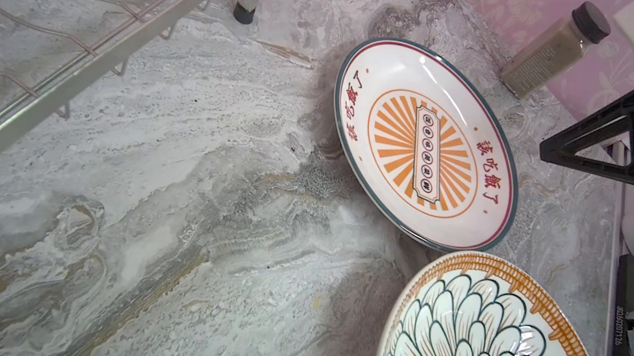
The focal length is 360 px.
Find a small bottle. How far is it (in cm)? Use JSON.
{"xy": [552, 53], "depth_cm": 40.2}
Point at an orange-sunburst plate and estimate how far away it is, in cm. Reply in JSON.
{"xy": [416, 118], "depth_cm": 34.2}
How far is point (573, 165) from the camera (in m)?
0.288
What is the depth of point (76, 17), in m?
0.232
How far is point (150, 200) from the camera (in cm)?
20.9
